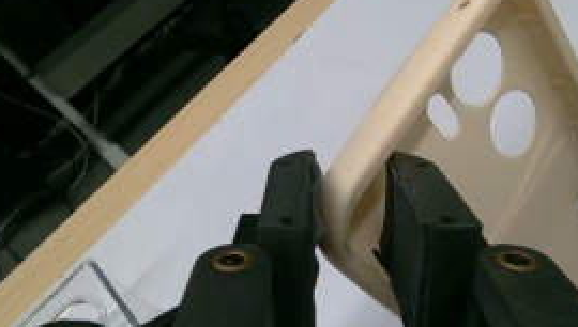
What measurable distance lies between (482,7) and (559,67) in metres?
0.04

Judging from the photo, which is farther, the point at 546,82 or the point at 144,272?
the point at 144,272

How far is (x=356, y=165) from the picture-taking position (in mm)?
96

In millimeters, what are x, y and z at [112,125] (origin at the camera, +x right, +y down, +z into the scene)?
(-691, -149, 1887)

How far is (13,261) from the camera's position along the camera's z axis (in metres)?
1.56

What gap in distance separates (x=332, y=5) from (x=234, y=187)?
0.799 ft

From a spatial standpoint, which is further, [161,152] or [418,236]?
[161,152]

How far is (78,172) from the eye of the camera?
1750mm

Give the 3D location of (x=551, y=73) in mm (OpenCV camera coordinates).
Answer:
(77, -26, 133)

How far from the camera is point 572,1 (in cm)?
36.5

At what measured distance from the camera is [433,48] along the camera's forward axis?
0.10 m

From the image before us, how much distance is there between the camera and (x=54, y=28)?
5.327 feet

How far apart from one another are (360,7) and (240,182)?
0.759 feet

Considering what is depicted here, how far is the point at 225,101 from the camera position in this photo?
517 millimetres

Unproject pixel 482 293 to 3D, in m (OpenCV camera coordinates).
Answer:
(0.030, 0.020, 0.069)

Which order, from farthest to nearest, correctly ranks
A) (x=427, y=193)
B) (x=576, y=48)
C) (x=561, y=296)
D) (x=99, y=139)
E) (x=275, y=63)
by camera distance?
1. (x=99, y=139)
2. (x=275, y=63)
3. (x=576, y=48)
4. (x=427, y=193)
5. (x=561, y=296)

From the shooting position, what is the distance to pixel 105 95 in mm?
2040

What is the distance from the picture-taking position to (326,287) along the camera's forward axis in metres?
0.29

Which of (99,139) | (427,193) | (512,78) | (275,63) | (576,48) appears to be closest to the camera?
(427,193)

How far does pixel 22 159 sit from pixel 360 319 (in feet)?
5.72

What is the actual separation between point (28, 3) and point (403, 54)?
152.7cm

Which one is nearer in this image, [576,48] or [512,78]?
[512,78]
